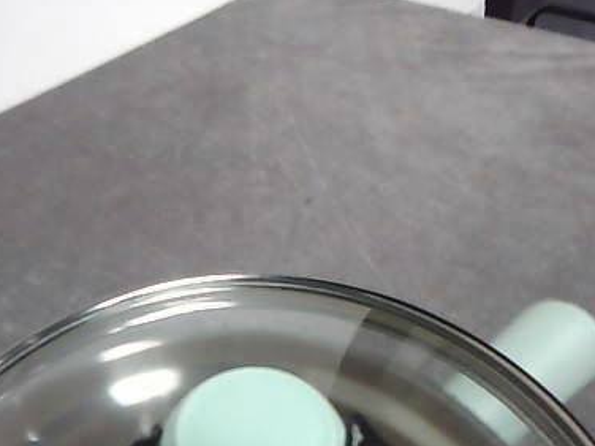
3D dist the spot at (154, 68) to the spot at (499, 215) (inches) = 14
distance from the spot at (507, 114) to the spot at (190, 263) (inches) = 12
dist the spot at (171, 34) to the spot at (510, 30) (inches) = 13
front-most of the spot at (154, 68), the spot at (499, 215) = spot at (499, 215)
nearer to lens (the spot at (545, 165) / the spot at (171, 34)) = spot at (545, 165)
